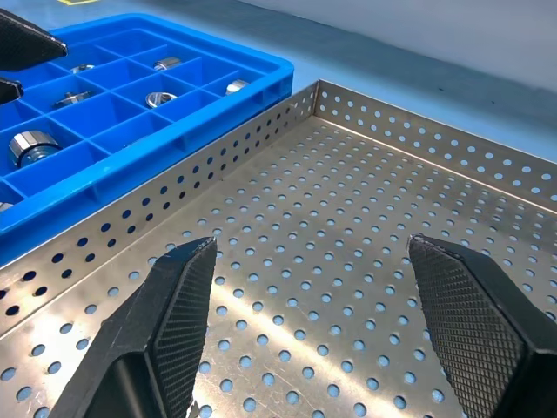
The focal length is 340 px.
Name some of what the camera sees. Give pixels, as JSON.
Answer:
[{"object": "blue tray", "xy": [217, 96]}]

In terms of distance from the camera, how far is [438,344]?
0.085 meters

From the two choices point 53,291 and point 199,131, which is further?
point 199,131

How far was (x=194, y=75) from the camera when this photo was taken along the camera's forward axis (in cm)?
37.3

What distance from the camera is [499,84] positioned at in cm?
45.9

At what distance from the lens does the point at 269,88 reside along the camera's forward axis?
0.307 meters

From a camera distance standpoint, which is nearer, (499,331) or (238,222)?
(499,331)

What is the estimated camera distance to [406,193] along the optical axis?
0.303 meters

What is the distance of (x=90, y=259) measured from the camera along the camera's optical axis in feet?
0.710

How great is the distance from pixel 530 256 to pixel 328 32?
1.501ft

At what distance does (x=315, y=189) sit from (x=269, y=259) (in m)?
0.086

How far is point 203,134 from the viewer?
0.857ft

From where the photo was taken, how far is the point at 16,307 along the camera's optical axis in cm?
18.7

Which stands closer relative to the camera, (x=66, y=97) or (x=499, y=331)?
(x=499, y=331)

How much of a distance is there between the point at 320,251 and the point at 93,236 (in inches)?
5.92

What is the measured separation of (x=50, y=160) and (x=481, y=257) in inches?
10.12

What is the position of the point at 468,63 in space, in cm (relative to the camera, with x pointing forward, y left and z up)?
(49.0, -28.3, 20.7)

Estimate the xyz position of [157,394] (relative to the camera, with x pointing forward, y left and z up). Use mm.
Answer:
(60, 20, -33)
